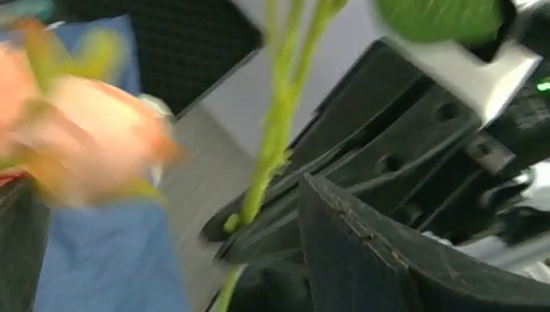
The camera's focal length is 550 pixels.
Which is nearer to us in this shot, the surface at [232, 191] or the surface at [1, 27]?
The surface at [1, 27].
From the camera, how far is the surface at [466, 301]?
7 centimetres.
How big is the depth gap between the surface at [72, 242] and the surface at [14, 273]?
50 centimetres.
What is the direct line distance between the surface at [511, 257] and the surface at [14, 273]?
75 centimetres.
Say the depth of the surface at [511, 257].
77 centimetres.
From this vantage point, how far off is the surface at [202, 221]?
81 centimetres.
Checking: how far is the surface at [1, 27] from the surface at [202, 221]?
39 centimetres.
